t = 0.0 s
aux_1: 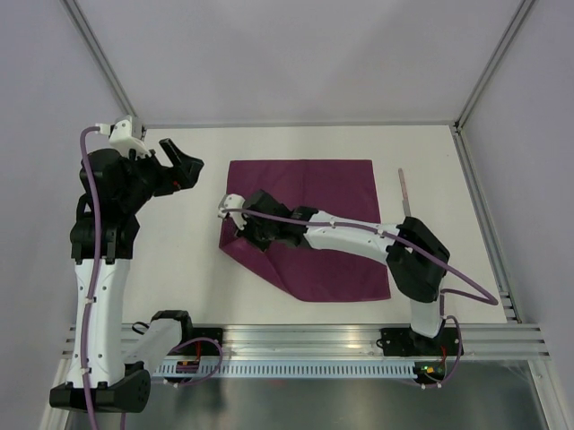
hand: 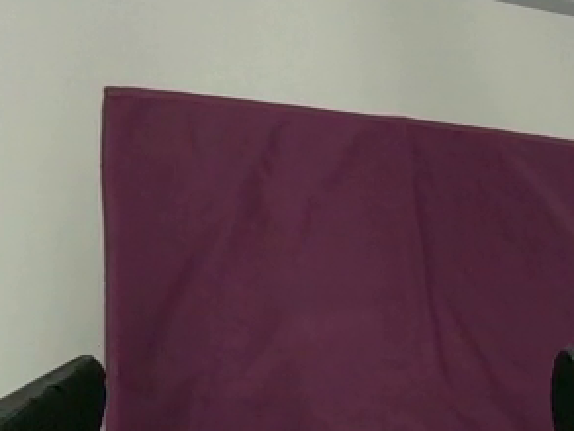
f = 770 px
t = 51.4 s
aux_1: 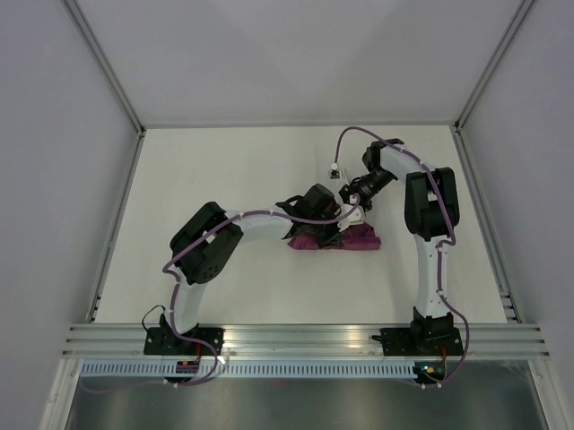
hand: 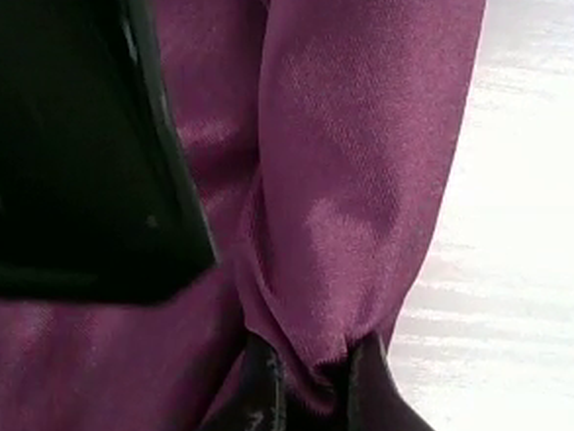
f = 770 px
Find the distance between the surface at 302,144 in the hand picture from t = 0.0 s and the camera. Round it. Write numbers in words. Twenty-four inches.
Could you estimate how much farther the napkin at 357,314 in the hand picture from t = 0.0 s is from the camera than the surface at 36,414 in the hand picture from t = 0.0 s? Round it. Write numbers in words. Eighteen inches.
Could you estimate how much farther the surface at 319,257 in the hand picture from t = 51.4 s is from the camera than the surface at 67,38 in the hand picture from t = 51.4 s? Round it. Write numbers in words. Two inches.
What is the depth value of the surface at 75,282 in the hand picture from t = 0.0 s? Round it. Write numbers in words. Twenty inches.
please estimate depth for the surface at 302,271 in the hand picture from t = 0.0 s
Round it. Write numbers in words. Twenty-three inches.
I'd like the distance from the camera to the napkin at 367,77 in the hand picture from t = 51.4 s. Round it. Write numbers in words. Five inches.
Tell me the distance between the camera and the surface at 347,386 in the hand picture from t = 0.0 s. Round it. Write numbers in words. Twenty-two inches.
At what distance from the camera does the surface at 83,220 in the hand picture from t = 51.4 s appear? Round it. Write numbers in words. Three inches.
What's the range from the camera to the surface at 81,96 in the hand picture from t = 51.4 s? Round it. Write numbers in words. Three inches.
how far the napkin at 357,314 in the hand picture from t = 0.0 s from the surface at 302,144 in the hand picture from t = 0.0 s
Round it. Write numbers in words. Six inches.
